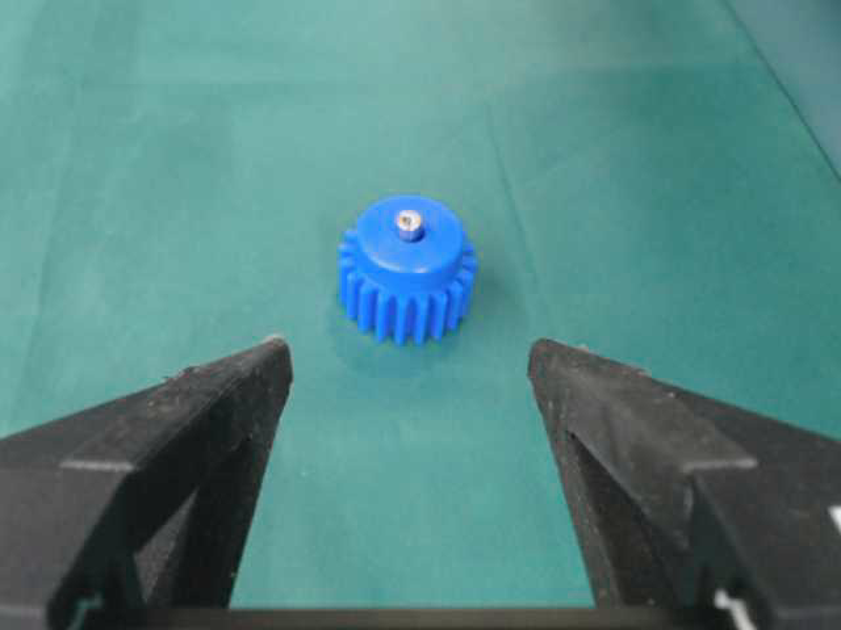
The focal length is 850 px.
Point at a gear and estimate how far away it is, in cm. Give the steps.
Pixel: (408, 256)
Endpoints: (407, 196), (407, 337)
Span in pixels = 337 − 196 = 141 px
Real span ≈ 6.6 cm
Distance from the camera = focal length × real span ÷ span in pixels = 850 × 6.6 ÷ 141 = 39.8 cm
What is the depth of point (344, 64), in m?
0.536
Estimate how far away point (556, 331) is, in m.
0.411
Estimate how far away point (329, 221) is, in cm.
44.5
